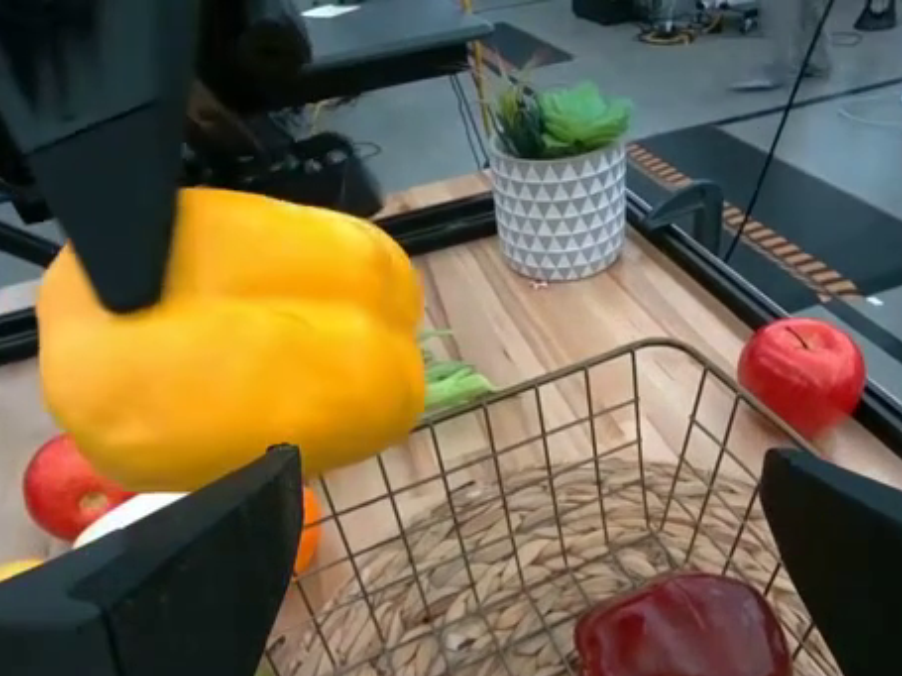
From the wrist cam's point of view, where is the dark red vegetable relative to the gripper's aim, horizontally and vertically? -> Right by 0.073 m / down by 0.152 m
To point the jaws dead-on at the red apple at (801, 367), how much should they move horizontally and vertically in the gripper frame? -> Right by 0.199 m / down by 0.096 m
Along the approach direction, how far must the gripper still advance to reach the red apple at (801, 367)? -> About 0.296 m
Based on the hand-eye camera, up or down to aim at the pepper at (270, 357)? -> Up
